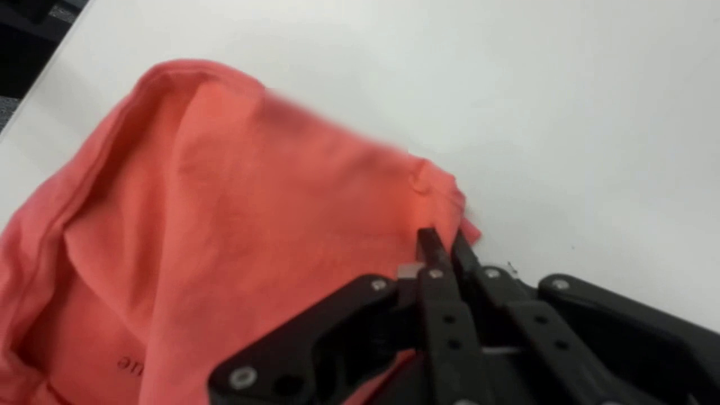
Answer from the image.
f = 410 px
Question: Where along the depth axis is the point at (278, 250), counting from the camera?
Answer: 16.6 cm from the camera.

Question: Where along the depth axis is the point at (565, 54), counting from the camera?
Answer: 16.5 cm from the camera.

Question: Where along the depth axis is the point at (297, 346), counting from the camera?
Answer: 9.5 cm from the camera.

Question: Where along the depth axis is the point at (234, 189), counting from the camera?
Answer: 16.5 cm from the camera.

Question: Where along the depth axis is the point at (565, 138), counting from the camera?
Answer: 16.9 cm from the camera.

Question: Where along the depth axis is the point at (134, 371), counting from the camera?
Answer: 18.8 cm from the camera.

